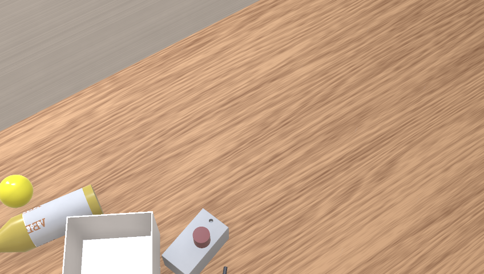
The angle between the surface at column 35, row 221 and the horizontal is 9 deg.
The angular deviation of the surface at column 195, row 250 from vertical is 90 deg.
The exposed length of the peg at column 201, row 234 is 1 inch.
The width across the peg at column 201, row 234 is 1 inch.
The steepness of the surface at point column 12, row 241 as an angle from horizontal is 44 deg.
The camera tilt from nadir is 29 deg.
